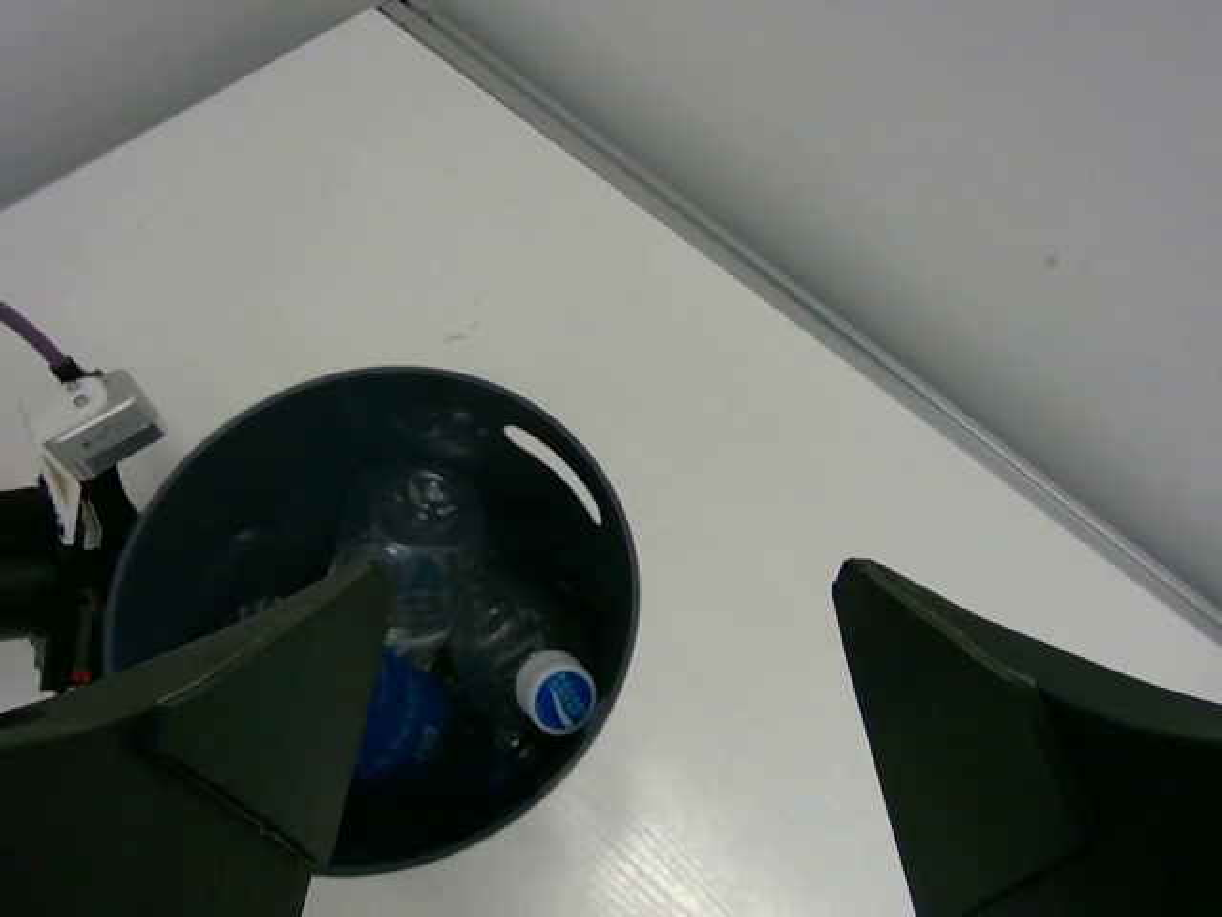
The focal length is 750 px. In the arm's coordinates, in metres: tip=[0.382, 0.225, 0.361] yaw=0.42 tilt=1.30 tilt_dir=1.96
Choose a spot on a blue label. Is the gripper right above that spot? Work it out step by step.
Blue label: at (566, 696)
Where the gripper would land: (576, 707)
Error right in the image ~ -0.005 m
Error up in the image ~ 0.004 m
Image right, in the arm's axes = (cos(yaw), sin(yaw)) = (cos(0.42), sin(0.42)) = (0.913, 0.408)
Image up, in the arm's axes = (-sin(yaw), cos(yaw)) = (-0.408, 0.913)
Move = error right * image right + error up * image up = -0.005 * (0.913, 0.408) + 0.004 * (-0.408, 0.913) = (-0.006, 0.002) m
Goal = tip + move = (0.382, 0.225) + (-0.006, 0.002) = (0.376, 0.227) m
Length of the move = sqrt((-0.006)**2 + 0.002**2) = 0.006 m
Lined up (within 0.02 m)? 0.006 < 0.02, so yes
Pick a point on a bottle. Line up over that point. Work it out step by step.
Bottle: at (516, 644)
Where the gripper would land: (576, 707)
Error right in the image ~ -0.027 m
Error up in the image ~ 0.033 m
Image right, in the arm's axes = (cos(yaw), sin(yaw)) = (cos(0.42), sin(0.42)) = (0.913, 0.408)
Image up, in the arm's axes = (-sin(yaw), cos(yaw)) = (-0.408, 0.913)
Move = error right * image right + error up * image up = -0.027 * (0.913, 0.408) + 0.033 * (-0.408, 0.913) = (-0.038, 0.019) m
Goal = tip + move = (0.382, 0.225) + (-0.038, 0.019) = (0.344, 0.244) m
Length of the move = sqrt((-0.038)**2 + 0.019**2) = 0.042 m
Already lined up (within 0.02 m)? 0.042 >= 0.02, so no
